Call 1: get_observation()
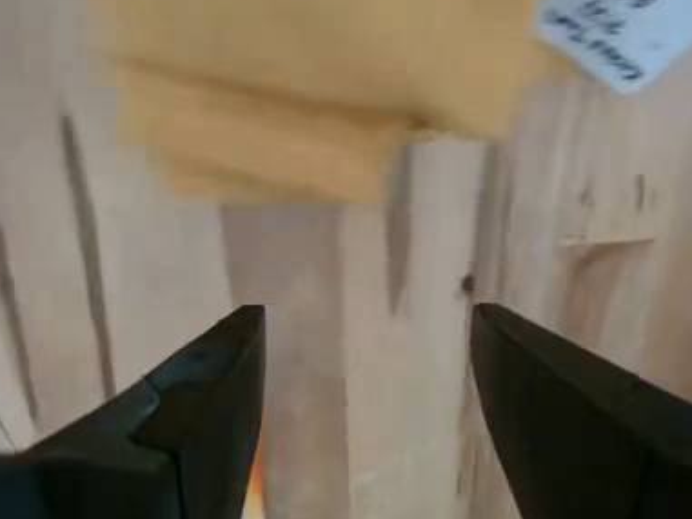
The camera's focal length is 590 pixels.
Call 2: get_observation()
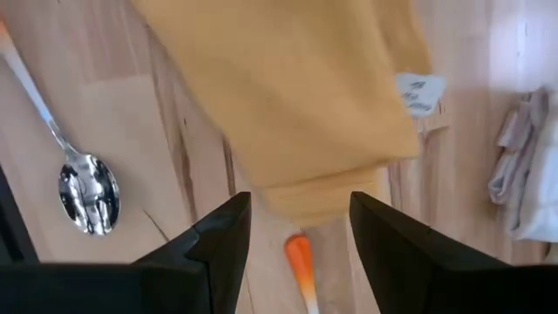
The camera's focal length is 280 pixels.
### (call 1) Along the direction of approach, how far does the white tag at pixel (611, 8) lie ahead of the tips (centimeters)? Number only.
10.5

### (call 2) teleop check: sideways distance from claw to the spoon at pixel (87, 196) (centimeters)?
13.1 to the left

